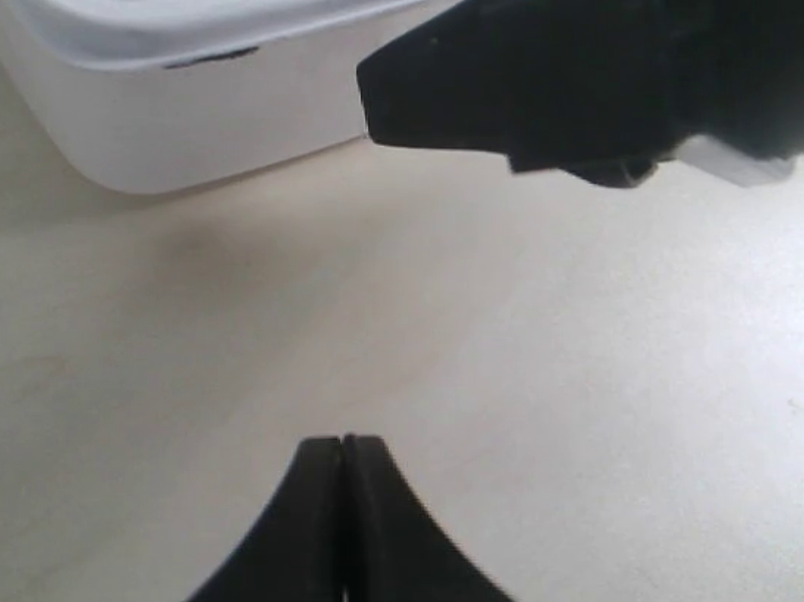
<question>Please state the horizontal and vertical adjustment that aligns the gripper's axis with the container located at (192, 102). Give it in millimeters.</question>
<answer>That's 35 millimetres left and 55 millimetres up.</answer>
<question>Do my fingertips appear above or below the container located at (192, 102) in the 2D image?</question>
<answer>In the 2D image, the fingertips are below the container located at (192, 102).</answer>
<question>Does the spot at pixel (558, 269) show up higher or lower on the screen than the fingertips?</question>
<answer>The spot at pixel (558, 269) is higher in the picture.</answer>
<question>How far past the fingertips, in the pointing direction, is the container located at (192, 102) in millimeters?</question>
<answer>Approx. 72 millimetres.</answer>
